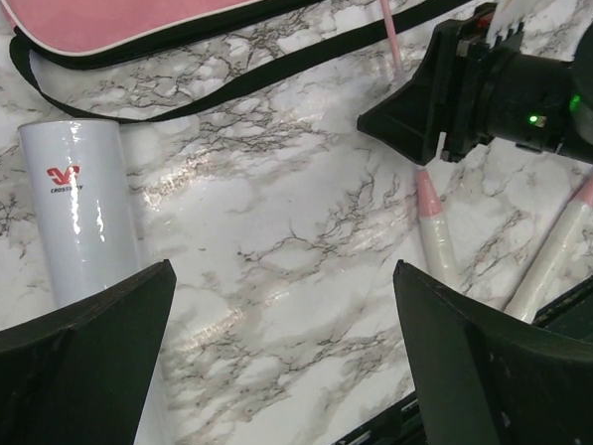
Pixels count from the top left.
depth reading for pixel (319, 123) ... 36.5 centimeters
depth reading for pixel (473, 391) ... 8.2 centimeters
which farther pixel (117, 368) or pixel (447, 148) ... Pixel (447, 148)
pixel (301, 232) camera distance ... 36.9 centimeters
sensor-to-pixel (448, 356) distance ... 9.5 centimeters
